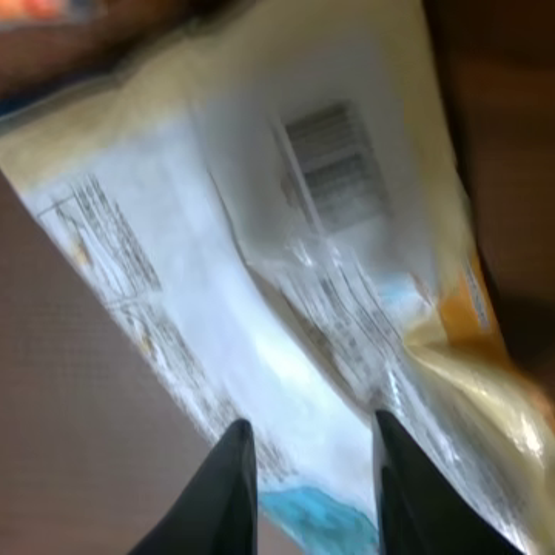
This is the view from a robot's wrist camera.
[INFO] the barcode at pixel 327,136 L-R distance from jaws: 0.7 cm to the right
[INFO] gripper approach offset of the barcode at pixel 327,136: 6.9 cm
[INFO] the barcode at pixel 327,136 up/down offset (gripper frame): 4.9 cm up
